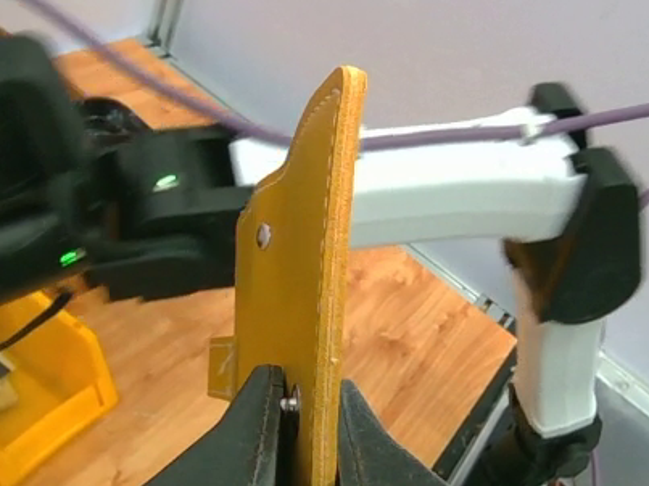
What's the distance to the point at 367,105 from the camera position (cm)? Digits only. 99.4
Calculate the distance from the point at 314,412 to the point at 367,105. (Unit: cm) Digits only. 91.9
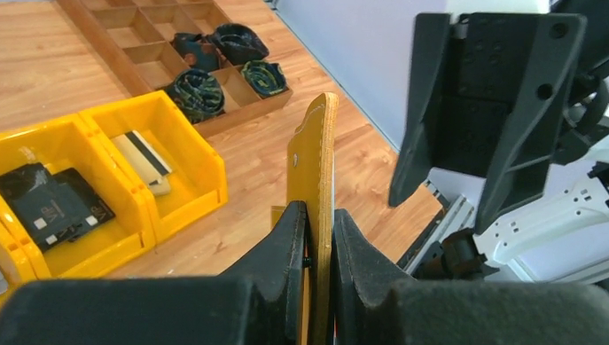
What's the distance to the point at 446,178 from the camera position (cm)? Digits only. 95.8
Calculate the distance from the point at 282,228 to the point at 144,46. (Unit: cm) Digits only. 62.2
